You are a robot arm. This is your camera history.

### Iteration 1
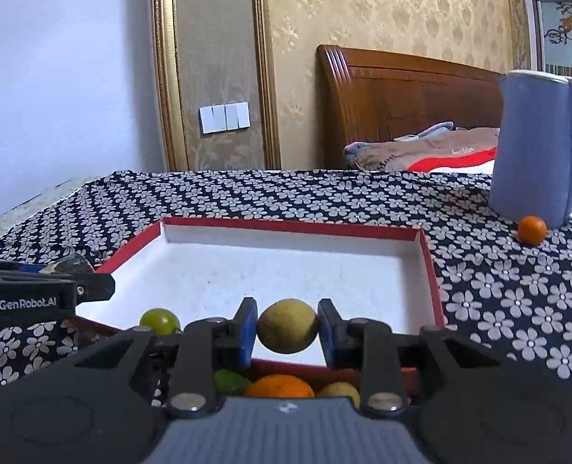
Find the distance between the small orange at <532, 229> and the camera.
357mm.

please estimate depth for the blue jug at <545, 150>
376mm.

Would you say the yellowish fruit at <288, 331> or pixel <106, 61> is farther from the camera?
Pixel <106, 61>.

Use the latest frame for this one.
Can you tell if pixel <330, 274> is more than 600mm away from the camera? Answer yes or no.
No.


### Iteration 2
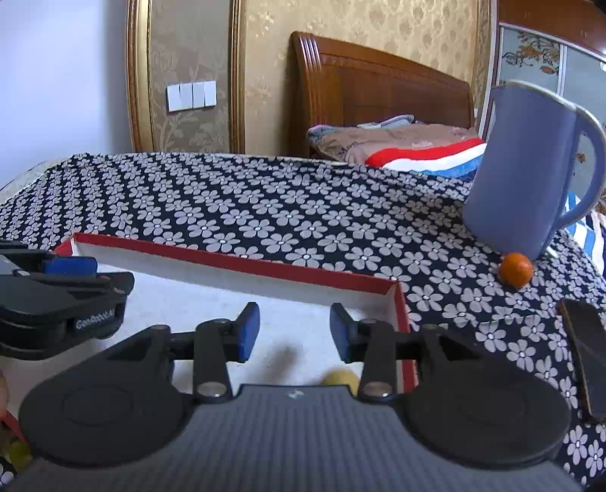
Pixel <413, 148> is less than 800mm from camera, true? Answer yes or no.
No.

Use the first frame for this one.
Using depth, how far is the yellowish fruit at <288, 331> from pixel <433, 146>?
1324mm.

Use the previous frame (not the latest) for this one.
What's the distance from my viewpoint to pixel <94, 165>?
1004mm.


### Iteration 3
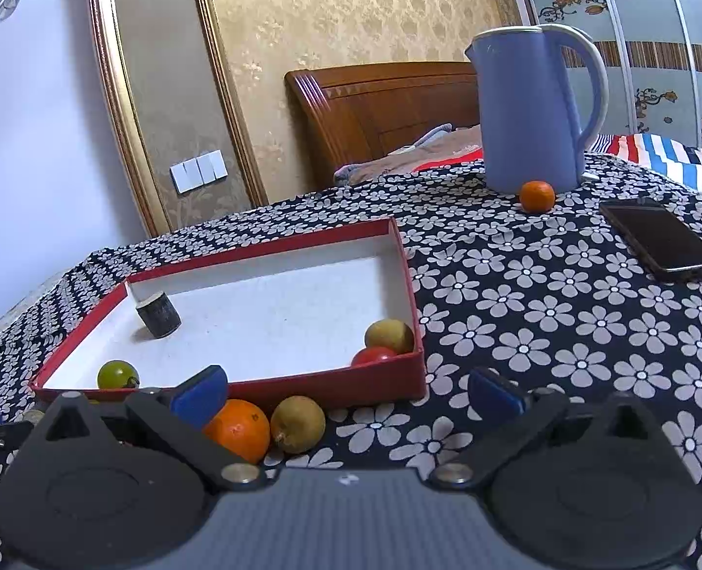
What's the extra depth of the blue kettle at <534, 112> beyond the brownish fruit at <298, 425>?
223mm.


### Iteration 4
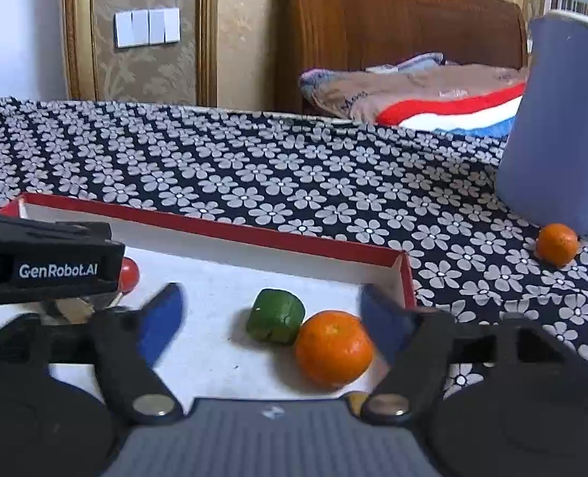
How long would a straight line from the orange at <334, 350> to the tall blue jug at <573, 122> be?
347mm.

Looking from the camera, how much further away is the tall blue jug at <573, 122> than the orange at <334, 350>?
124mm.

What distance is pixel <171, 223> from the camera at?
287mm.

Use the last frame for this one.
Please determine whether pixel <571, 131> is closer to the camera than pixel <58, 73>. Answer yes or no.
Yes.

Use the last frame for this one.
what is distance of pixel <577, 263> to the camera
334mm.

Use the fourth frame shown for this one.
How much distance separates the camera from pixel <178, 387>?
211mm.

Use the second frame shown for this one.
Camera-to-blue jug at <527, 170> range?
262mm.

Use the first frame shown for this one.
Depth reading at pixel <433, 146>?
1246mm.

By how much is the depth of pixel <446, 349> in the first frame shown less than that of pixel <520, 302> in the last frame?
203mm.

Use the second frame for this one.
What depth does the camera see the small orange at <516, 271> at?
246mm.

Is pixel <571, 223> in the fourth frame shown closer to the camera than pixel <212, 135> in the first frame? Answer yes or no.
Yes.

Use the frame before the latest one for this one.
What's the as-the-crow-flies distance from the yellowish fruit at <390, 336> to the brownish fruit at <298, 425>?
73mm.

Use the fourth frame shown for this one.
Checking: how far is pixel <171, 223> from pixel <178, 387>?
126mm.

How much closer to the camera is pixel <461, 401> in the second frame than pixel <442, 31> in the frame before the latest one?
1636mm.

